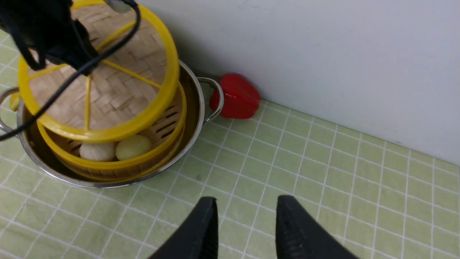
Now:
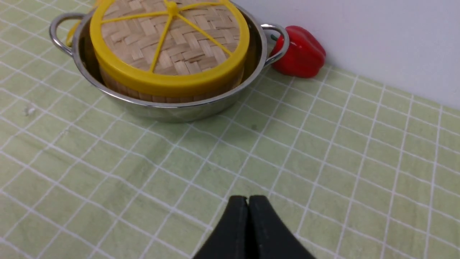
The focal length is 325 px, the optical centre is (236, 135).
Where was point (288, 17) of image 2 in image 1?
[223, 64]
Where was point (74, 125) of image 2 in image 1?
[31, 197]
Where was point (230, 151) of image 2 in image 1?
[178, 206]
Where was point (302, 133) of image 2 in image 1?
[240, 178]
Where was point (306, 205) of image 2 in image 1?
[243, 250]
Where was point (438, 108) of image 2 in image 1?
[357, 137]
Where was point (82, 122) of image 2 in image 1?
[38, 192]
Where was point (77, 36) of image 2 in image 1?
[20, 115]
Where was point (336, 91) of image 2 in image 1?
[270, 129]
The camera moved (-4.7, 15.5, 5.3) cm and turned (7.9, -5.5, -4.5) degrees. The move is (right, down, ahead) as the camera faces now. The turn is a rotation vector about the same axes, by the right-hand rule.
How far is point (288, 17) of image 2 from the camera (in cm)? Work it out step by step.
In image 1: (223, 64)
Lens distortion: small
With the camera's turn undone = (223, 64) rotated by (-7.9, 5.5, 4.5) degrees = (258, 110)
Parallax in y = 110 - 17 = 93 px
Pixels from centre = 110 - 135 = -25 px
Depth = (focal length · move down - pixels from centre · move ahead) / parallax = (325 · 15.5 - (-25) · 5.3) / 93 = (5037.5 - (-132.5)) / 93 = 5170 / 93 = 55.6 cm
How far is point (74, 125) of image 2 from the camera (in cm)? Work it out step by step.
In image 1: (31, 197)
Lens distortion: small
With the camera's turn undone = (31, 197) rotated by (-7.9, 5.5, 4.5) degrees = (61, 225)
Parallax in y = 225 - 125 = 100 px
Pixels from centre = 225 - 135 = 90 px
Depth = (focal length · move down - pixels from centre · move ahead) / parallax = (325 · 15.5 - 90 · 5.3) / 100 = (5037.5 - 477) / 100 = 4560.5 / 100 = 45.6 cm
